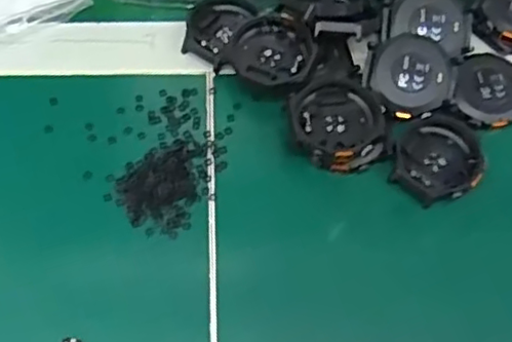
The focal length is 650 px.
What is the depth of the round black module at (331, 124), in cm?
36.7
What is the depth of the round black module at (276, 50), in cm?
38.0
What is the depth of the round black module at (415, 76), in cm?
37.4
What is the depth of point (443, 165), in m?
0.363
